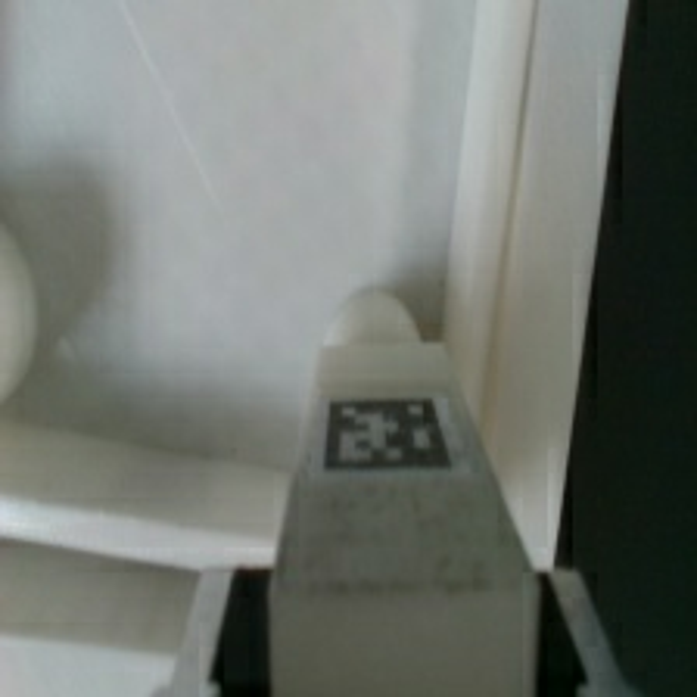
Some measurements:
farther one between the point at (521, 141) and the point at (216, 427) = the point at (216, 427)
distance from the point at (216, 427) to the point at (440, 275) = 3 inches
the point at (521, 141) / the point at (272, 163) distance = 3 inches
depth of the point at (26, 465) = 6 inches
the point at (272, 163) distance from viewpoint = 6 inches
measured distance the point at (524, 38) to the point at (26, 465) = 6 inches
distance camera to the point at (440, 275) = 6 inches
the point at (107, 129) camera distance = 5 inches
